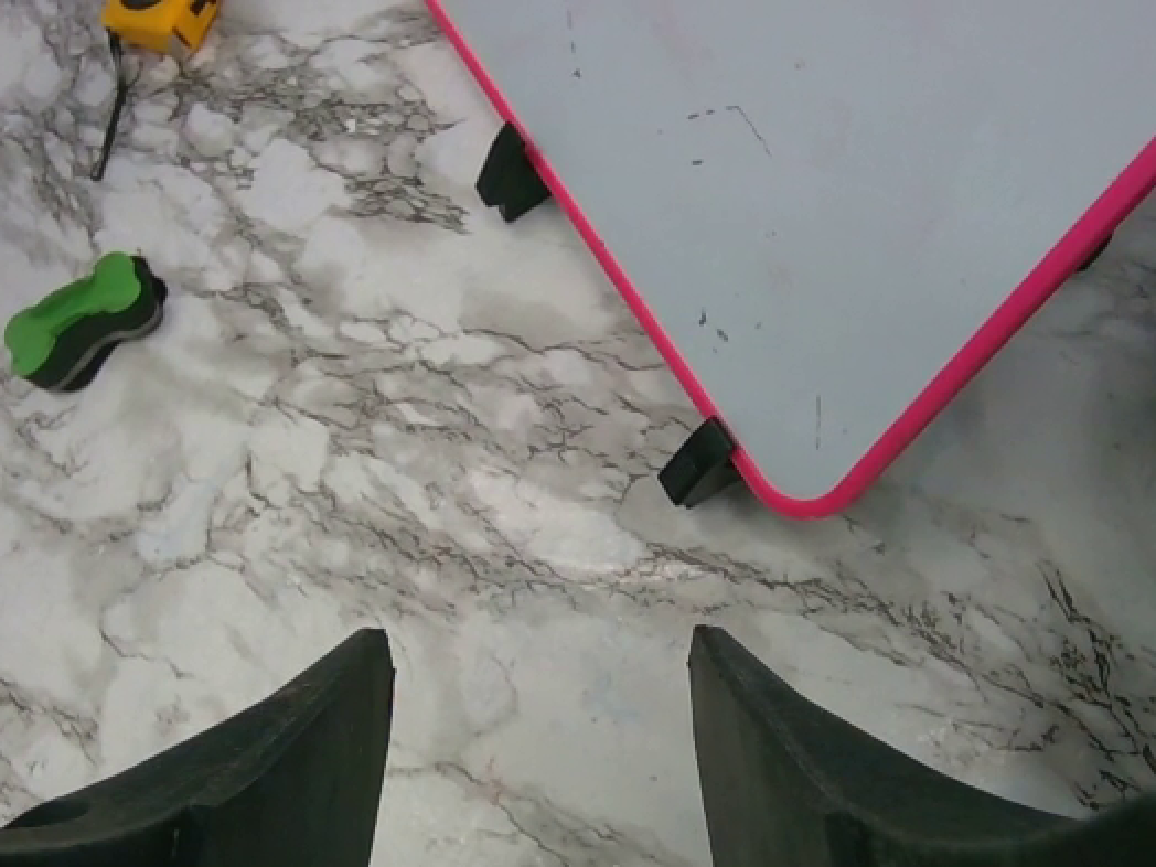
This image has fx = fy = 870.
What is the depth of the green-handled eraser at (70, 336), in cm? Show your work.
True size ~ 7.7 cm
Opposite edges: (16, 373), (157, 278)
Apparent size = sqrt((157 - 16)**2 + (373 - 278)**2) = 170 px
Depth = focal length * true size / apparent size = 870 * 7.7 / 170 = 39.4 cm
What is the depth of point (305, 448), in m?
0.361
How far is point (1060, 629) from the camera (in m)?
0.263
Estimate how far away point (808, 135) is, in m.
0.229
